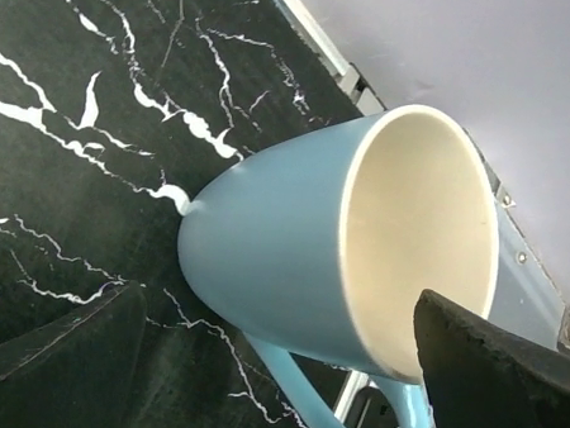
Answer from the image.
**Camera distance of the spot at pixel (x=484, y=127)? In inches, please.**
13.5 inches

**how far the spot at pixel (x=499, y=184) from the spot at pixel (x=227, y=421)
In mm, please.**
283 millimetres

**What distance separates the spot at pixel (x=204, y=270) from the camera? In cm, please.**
18.6 centimetres

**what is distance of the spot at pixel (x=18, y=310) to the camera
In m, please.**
0.167 metres

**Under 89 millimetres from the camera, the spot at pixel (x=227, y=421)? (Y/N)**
N

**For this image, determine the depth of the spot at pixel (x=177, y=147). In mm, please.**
211 millimetres

